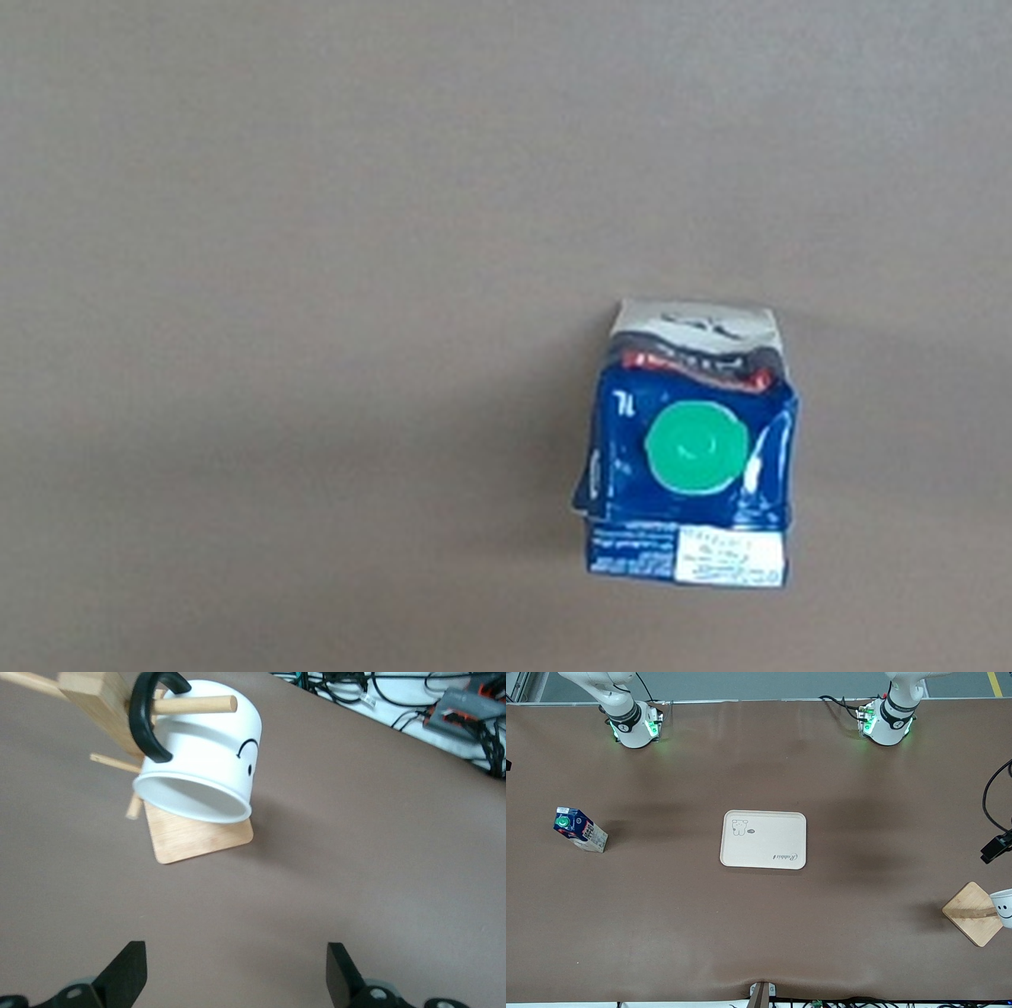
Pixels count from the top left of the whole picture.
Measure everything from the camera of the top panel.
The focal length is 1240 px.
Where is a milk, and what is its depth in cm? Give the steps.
Position in the image: (694, 482)
Opposite edges: (592, 437), (790, 450)
Apparent size = sqrt((790 - 592)^2 + (450 - 437)^2) = 198 px
True size ≈ 6.9 cm
Depth = focal length * true size / apparent size = 1240 * 6.9 / 198 = 43.2 cm
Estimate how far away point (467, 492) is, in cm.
63.4
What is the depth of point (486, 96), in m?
0.590
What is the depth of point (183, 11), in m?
0.579
